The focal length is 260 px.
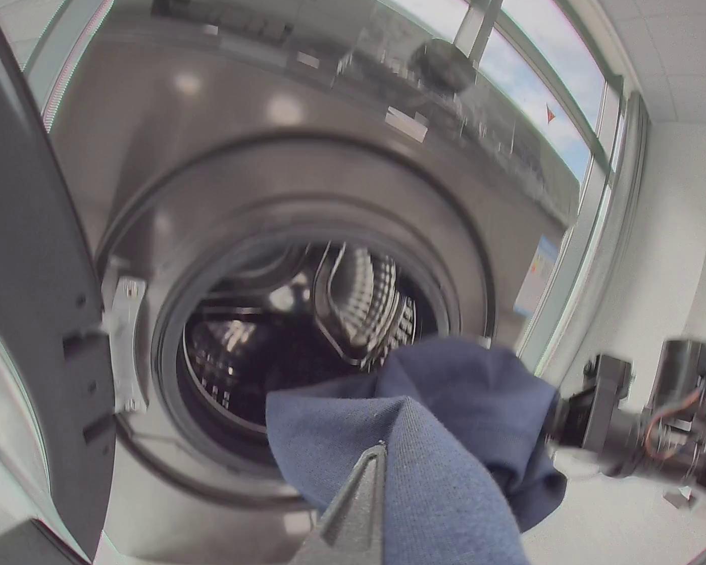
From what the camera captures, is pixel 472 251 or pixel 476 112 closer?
pixel 476 112

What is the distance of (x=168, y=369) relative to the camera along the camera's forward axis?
0.655ft

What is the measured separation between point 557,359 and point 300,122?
2.237 meters

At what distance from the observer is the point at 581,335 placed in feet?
4.870

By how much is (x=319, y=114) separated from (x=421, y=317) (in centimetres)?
23.2

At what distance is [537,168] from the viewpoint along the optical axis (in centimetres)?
25.4

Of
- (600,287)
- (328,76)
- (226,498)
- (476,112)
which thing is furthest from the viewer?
(600,287)

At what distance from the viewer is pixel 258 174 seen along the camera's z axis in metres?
0.190

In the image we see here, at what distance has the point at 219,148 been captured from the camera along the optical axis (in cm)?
17.3

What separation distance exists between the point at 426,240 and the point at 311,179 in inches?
4.81

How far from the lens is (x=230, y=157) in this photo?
0.585ft

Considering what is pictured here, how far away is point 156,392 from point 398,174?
29.2 cm

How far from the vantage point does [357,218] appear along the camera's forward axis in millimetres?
222

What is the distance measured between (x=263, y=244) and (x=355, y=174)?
92 millimetres

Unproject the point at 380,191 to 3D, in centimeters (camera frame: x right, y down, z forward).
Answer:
(2.2, -8.0, 22.3)

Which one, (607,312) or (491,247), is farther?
(607,312)

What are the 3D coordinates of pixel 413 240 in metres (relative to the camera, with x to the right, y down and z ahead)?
(0.057, -0.041, 0.246)

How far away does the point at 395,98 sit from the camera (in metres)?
0.191

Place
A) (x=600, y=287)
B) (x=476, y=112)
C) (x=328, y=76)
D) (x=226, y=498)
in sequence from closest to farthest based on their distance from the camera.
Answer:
(x=328, y=76), (x=476, y=112), (x=226, y=498), (x=600, y=287)

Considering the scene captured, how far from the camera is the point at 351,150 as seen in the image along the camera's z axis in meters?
0.203

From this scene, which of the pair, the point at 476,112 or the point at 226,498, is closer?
the point at 476,112

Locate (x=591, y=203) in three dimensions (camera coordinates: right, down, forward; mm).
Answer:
(1759, -652, 1467)

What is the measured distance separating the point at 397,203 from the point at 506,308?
0.680 ft
